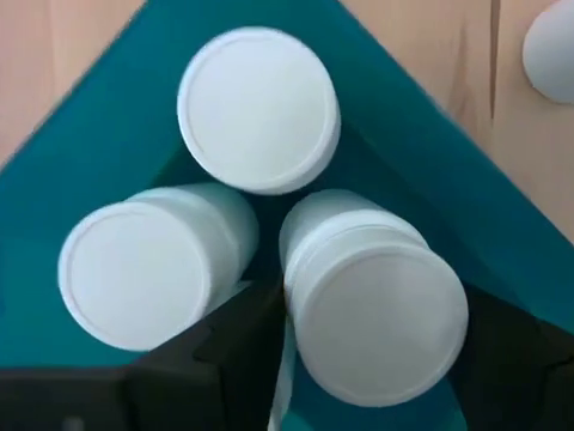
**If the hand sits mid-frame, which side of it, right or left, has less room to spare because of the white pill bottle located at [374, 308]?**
right

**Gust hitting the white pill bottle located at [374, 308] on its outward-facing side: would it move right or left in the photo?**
left

